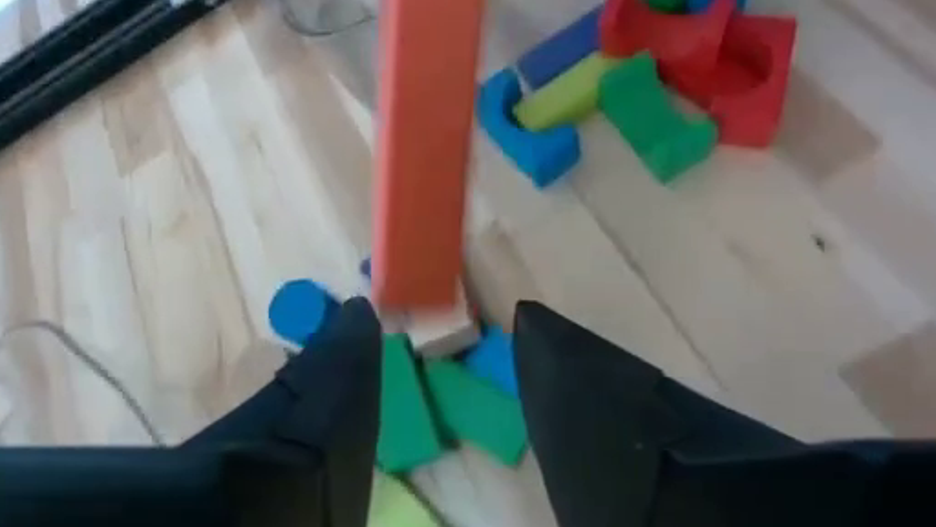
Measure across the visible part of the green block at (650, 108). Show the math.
Physical size: about 6.5 cm
Edges: (617, 67), (696, 164)
Size in the image = sqrt((696 - 617)^2 + (164 - 67)^2) = 125 px
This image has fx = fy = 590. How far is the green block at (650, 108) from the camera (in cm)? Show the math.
Distance = focal length * physical size / size in the image = 590 * 6.5 / 125 = 30.7 cm
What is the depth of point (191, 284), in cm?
38.8
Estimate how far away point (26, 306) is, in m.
0.426
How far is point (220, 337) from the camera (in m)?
0.365
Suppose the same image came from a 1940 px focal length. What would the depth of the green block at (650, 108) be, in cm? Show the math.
Distance = focal length * physical size / size in the image = 1940 * 6.5 / 125 = 100.9 cm
